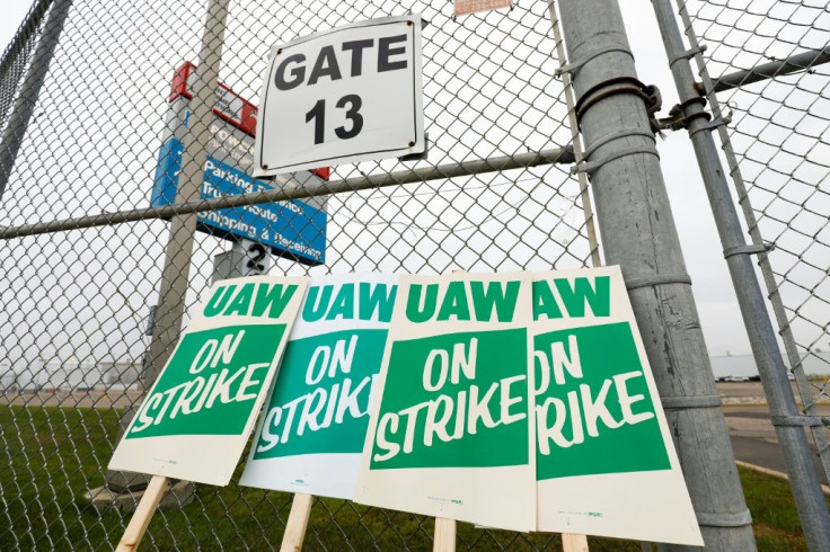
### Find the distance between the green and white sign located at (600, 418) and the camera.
94.2 centimetres

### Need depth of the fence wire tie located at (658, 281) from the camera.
102.1 centimetres

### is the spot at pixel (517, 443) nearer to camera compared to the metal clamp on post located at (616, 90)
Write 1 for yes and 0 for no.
1

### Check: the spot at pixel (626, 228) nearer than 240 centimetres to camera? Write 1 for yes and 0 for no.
1

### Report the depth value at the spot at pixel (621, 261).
106.8 centimetres

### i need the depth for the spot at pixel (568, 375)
99.9 centimetres

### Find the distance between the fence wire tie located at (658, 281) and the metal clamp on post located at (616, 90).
45.7 centimetres

